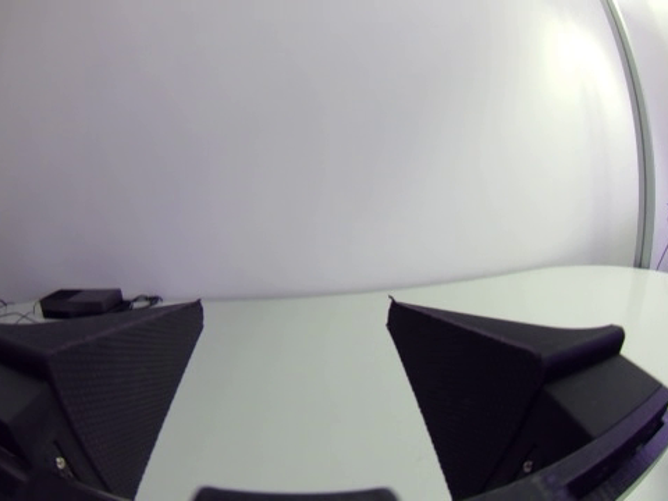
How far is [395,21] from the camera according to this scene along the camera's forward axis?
66.5cm

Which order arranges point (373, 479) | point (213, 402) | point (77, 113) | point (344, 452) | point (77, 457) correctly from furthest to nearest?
point (77, 113)
point (213, 402)
point (344, 452)
point (373, 479)
point (77, 457)

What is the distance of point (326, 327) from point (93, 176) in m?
0.729

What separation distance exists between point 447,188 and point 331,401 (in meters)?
0.605

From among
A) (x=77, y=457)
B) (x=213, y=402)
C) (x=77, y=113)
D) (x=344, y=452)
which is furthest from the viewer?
(x=77, y=113)

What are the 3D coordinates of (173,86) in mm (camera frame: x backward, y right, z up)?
(-641, -395, 409)

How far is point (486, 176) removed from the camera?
785 millimetres

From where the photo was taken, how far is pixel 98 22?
0.544 metres

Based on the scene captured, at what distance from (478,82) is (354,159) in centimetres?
43.3

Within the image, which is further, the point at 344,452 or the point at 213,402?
the point at 213,402

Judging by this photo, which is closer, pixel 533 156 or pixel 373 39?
pixel 373 39

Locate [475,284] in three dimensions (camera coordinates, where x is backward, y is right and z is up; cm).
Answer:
(-79.0, 38.2, -9.6)

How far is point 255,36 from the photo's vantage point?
63.7 centimetres

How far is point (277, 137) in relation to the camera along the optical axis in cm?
70.7

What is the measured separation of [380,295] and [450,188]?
12.98 inches

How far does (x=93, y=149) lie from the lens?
64.6 cm

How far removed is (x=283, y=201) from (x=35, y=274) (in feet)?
2.912

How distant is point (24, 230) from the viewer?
25.94 inches

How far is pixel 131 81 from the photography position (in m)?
0.617

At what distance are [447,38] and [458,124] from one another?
0.826 feet

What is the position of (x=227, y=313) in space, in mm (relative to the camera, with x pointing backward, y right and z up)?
(-705, -247, -152)

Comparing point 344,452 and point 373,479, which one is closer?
point 373,479

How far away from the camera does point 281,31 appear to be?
0.641m
